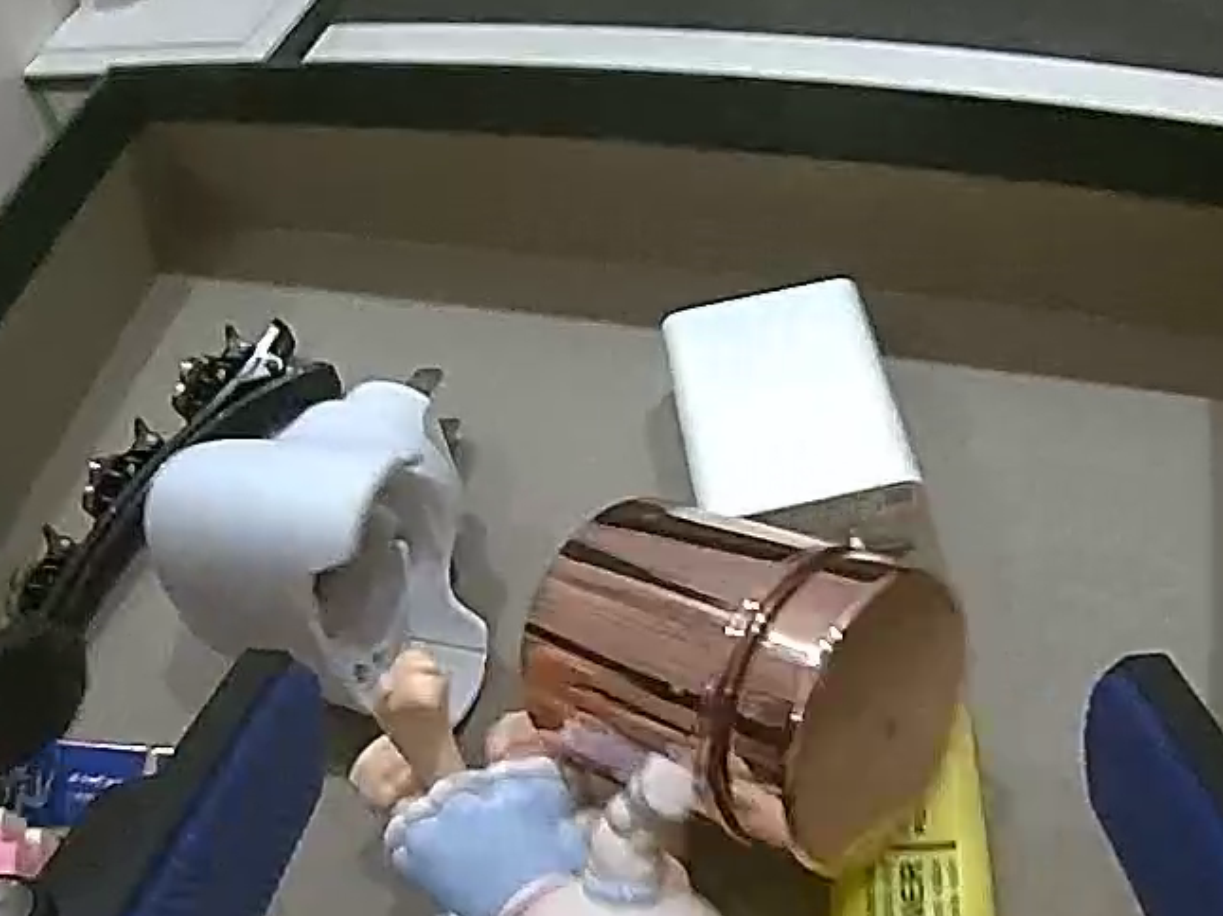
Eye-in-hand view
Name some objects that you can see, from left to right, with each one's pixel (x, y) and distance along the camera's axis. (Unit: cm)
- white plastic holder: [326, 542], 17.0 cm
- white box: [788, 415], 21.0 cm
- rose gold metallic cylinder: [811, 687], 14.4 cm

